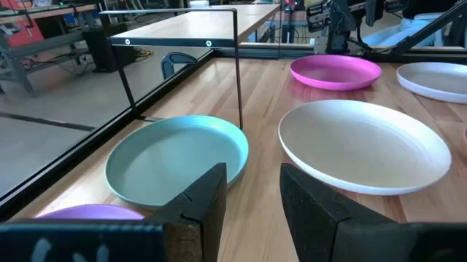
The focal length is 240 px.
[request] Which side of the cream plate at (x=365, y=142) are the jaws on in the picture, left or right?
[reply] Left.
[request] Compared to the blue-green plate at (x=176, y=157), is the cream plate at (x=365, y=142) more to the left or to the right in this photo?
[reply] Right.
[request] If the camera-carrying gripper advances 10 cm, do the fingertips stop short of the point even with the blue-green plate at (x=176, y=157)? (Y/N)
[reply] Y.
